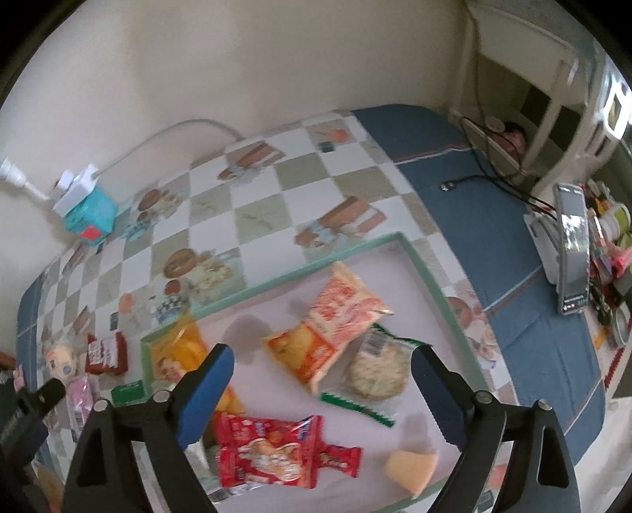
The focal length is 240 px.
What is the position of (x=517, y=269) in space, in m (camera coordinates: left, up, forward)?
(-0.240, 0.010, 0.225)

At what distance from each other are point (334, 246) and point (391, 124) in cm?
26.9

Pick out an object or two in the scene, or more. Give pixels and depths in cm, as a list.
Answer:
- orange packet (336, 316): 18.4 cm
- red snack bag (273, 454): 14.2 cm
- tray (427, 278): 20.8 cm

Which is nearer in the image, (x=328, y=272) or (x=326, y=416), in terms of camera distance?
(x=326, y=416)

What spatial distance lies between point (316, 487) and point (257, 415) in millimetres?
88

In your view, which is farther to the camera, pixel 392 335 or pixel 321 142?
pixel 321 142

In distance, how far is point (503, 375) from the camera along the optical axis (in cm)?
18.1

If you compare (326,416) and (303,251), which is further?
(303,251)

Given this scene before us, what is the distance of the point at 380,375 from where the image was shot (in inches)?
6.99

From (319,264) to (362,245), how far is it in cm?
4.4

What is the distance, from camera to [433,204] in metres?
0.269

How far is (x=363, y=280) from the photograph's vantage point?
0.234m

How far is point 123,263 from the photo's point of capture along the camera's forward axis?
27.9 cm

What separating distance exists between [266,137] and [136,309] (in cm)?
32.2

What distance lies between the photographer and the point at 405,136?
32.8 cm

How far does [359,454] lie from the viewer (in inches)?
5.99

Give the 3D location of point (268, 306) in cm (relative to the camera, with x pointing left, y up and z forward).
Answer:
(5.0, -2.7, 23.3)

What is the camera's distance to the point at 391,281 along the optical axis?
231mm
